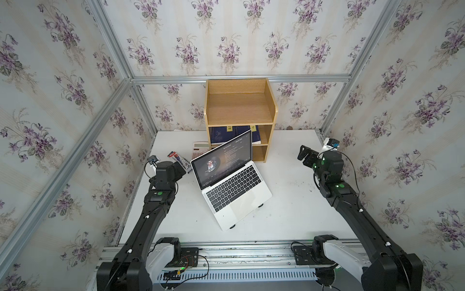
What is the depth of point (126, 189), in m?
0.942
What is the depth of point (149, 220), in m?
0.495
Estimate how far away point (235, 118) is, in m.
0.829
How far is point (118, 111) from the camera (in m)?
0.894
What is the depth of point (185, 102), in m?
1.113
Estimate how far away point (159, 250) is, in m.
0.589
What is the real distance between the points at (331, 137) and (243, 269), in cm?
97.0
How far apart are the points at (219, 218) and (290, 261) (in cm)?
34.6
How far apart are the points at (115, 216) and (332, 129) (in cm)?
136.0
